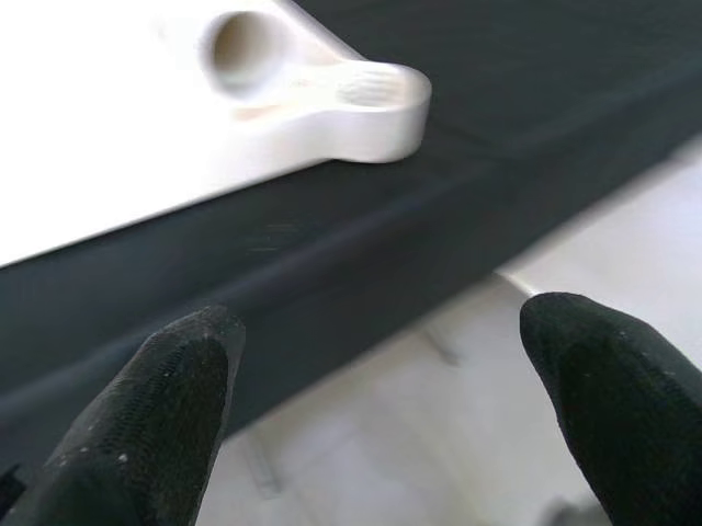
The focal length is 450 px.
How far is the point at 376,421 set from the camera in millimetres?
886

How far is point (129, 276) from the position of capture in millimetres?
198

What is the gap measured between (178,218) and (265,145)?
5.8cm

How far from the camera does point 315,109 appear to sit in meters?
0.235

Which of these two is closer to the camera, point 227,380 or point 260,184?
point 227,380

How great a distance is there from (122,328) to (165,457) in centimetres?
13.6

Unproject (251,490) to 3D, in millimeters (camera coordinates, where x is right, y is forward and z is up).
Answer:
(-190, 819, -419)

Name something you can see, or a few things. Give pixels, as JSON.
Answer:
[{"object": "open socket", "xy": [244, 49]}]

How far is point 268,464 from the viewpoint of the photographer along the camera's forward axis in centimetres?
84.5

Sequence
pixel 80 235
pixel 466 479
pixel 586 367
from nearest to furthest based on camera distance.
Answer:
pixel 586 367
pixel 80 235
pixel 466 479

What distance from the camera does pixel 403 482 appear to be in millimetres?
821

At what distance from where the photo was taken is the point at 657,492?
63mm

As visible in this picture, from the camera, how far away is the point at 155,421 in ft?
0.209

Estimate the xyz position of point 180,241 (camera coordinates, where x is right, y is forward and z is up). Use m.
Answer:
(-0.083, 0.213, 0.010)

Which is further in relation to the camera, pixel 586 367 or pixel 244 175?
pixel 244 175

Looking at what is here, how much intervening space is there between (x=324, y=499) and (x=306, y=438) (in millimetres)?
112

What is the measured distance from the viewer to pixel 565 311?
9.0 centimetres

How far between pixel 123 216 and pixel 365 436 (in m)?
0.762
